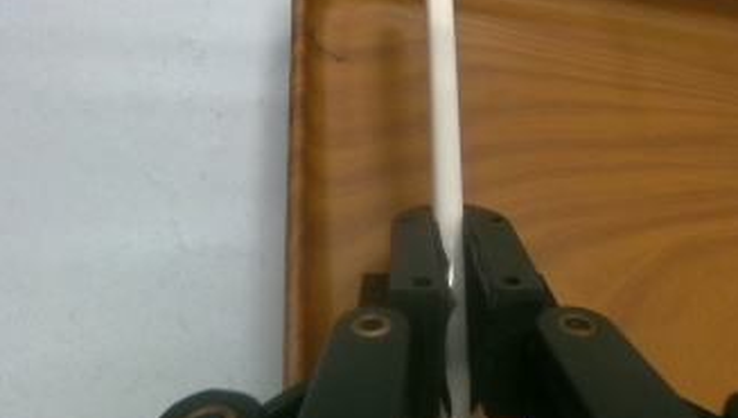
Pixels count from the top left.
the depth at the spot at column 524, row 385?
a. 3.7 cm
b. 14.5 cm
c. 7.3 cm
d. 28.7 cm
c
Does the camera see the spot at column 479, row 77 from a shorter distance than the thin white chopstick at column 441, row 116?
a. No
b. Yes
a
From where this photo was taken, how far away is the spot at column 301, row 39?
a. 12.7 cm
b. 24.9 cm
a
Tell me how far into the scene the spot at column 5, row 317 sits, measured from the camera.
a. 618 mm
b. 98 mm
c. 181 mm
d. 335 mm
b
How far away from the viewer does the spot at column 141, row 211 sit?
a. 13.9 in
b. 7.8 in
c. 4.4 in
c
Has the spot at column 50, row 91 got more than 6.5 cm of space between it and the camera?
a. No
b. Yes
b
